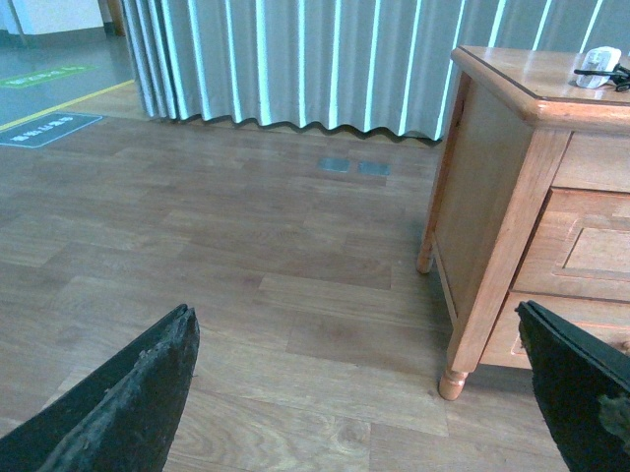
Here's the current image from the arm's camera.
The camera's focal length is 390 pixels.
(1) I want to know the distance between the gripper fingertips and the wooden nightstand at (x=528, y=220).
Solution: It's 17.1 in.
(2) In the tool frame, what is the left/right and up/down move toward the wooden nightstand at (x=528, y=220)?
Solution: Shift 9.5 in to the right and 5.6 in down.
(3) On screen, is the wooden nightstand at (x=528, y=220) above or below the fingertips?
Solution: The wooden nightstand at (x=528, y=220) appears above the fingertips in the shot.
